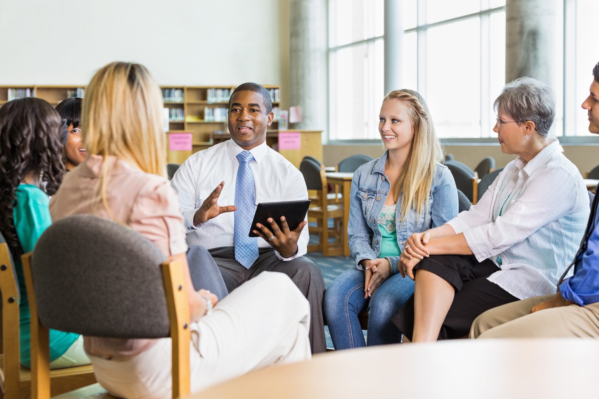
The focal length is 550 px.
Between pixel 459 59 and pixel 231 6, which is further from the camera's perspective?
pixel 231 6

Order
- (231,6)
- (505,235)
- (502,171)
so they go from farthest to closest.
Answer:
(231,6)
(502,171)
(505,235)

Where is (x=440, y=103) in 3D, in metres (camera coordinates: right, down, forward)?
(2.25, -1.54, 8.75)

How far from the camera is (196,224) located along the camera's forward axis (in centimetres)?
223

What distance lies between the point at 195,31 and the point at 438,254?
9528 millimetres

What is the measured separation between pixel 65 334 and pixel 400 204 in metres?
1.35

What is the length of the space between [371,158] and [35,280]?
7.01 m

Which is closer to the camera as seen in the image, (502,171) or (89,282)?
(89,282)

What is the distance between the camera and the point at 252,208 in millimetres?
2439

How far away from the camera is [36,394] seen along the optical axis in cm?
123

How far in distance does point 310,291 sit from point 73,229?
1242 millimetres

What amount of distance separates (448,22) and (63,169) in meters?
7.93

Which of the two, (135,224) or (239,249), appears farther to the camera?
(239,249)

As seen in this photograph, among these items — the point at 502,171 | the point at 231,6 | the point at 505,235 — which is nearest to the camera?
the point at 505,235

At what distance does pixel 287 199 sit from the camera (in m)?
2.51

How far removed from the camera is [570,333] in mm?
1473

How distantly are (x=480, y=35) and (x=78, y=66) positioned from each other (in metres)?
6.89

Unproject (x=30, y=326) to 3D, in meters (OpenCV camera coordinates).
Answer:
(-0.72, 0.34, 1.47)

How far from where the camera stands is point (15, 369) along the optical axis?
1351mm

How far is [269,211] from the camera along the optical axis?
77.4 inches

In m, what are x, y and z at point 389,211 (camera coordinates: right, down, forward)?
(0.38, 0.05, 2.30)

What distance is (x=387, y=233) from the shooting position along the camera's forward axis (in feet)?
7.56

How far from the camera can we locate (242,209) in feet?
7.93
